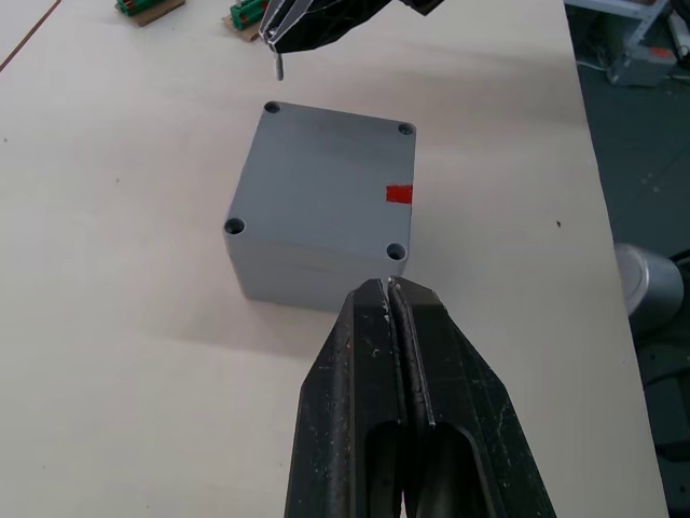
the lid how wide
I need it in cm. Round it.
7 cm
i need the depth for the lid
I need it in cm. Round it.
17 cm
